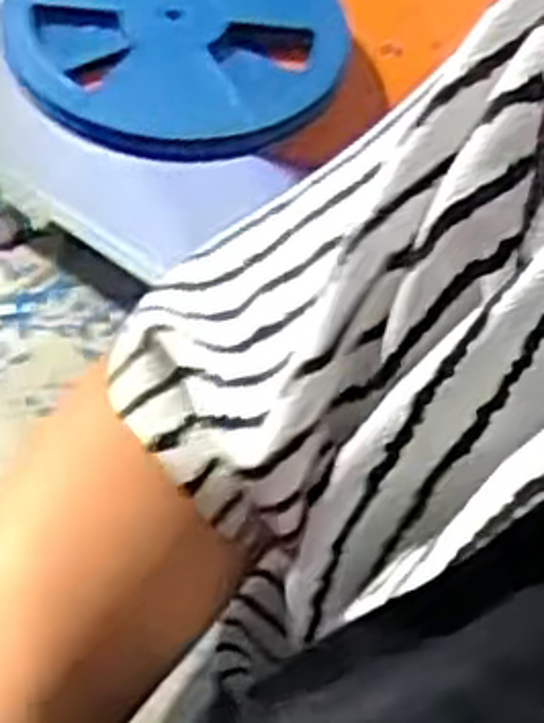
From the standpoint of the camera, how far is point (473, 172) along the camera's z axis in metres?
0.275

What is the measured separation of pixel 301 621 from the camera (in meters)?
0.368

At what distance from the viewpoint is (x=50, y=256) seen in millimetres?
1564

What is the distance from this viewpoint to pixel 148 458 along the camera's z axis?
357 mm

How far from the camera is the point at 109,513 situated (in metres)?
0.350

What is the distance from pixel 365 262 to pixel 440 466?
0.166 feet

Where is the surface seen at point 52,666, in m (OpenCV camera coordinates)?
(-0.055, 0.077, 0.326)

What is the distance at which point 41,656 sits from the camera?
324 mm

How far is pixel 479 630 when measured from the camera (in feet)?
0.860

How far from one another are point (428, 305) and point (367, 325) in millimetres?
27

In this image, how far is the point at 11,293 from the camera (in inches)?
61.67

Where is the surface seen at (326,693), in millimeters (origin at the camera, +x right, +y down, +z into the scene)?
(12, 75, 297)

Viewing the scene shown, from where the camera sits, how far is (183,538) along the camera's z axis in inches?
14.10

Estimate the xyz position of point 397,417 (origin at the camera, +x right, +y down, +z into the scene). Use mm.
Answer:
(28, 13, 301)
